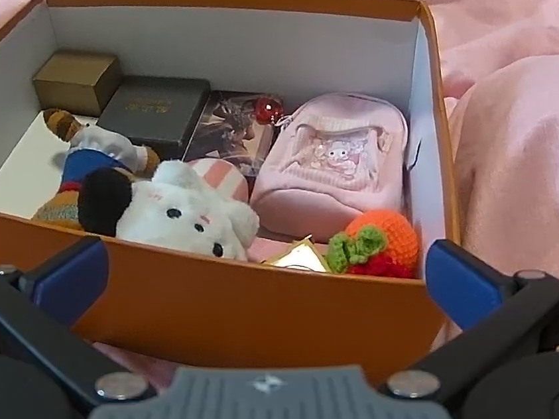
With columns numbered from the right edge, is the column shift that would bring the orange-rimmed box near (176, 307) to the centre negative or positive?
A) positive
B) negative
B
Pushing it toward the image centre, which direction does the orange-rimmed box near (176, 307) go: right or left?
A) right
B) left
A
